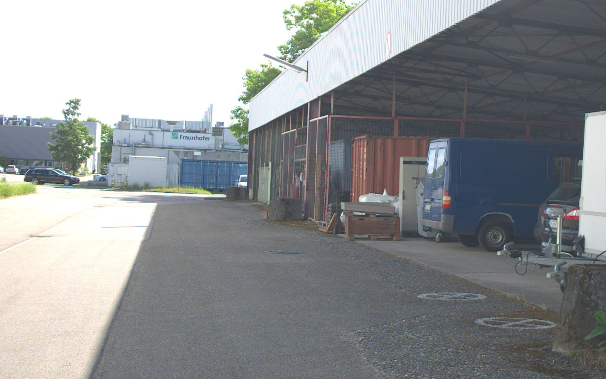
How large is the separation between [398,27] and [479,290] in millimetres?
9068

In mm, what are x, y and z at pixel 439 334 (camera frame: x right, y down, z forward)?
(1329, 1420, 10362)

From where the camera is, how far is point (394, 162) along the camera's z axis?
95.5ft

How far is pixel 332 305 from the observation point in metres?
12.5

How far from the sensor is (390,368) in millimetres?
8581

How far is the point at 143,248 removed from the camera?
20.9 meters

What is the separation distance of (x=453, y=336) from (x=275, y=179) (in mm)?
43188

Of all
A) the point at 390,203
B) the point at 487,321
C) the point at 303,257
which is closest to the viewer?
the point at 487,321

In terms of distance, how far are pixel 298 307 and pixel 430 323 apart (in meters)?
1.84

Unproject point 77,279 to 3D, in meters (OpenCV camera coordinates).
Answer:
(-3.14, 1.31, 15.20)

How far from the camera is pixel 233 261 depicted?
18.3 metres

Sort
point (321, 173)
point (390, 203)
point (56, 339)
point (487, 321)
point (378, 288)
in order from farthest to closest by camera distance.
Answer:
1. point (321, 173)
2. point (390, 203)
3. point (378, 288)
4. point (487, 321)
5. point (56, 339)

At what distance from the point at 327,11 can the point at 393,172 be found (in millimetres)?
40347

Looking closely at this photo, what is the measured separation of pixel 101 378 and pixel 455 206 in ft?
47.2

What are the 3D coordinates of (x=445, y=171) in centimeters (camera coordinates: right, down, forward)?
(300, -30, 2250)

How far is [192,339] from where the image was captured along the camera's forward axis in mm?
9931

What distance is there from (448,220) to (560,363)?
43.7ft

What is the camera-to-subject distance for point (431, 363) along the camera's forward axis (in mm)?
8729

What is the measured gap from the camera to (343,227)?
27522 mm

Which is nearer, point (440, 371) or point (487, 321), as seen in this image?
point (440, 371)

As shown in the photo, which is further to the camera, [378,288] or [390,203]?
[390,203]

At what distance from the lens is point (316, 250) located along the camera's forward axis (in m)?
21.2

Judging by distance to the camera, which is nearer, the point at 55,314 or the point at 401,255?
the point at 55,314
